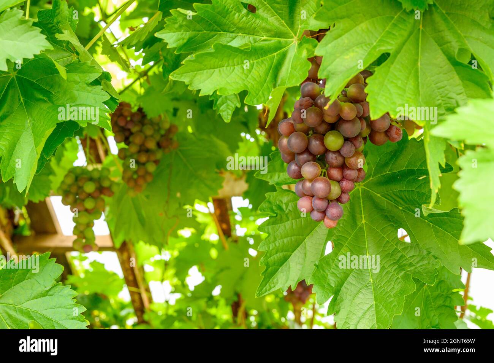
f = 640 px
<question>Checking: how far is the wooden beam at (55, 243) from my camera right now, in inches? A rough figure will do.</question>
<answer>57 in</answer>
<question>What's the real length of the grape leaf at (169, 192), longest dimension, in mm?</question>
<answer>234 mm</answer>
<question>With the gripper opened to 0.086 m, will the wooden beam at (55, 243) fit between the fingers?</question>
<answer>yes</answer>
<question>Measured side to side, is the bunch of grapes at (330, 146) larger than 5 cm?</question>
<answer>yes</answer>
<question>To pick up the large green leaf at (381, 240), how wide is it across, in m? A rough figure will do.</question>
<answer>0.20 m</answer>
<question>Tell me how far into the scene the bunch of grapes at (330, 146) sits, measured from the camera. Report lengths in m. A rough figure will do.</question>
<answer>0.61 m</answer>
